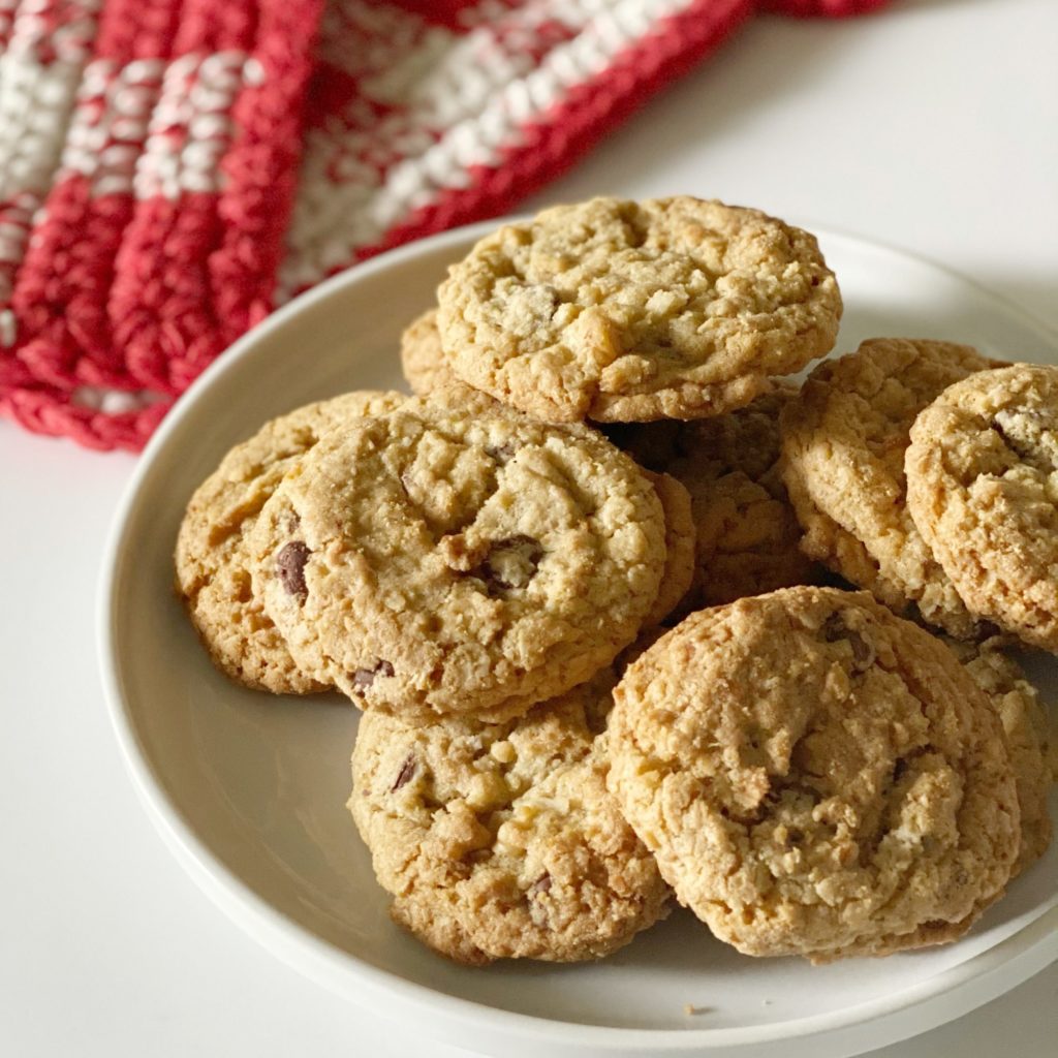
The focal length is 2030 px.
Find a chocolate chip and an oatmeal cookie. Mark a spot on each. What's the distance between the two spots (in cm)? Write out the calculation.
Chocolate chip: at (510, 564), depth ≈ 33.7 cm
Oatmeal cookie: at (458, 560), depth ≈ 33.4 cm
Difference in the image plane ≈ 0.9 cm
Depth difference = 33.7 - 33.4 = 0.3 cm
Total distance = √(difference in the image plane² + depth difference²) = √(0.9² + 0.3²) = 0.9 cm
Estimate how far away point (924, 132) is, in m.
0.504
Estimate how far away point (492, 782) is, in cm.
33.7
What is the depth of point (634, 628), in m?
0.336
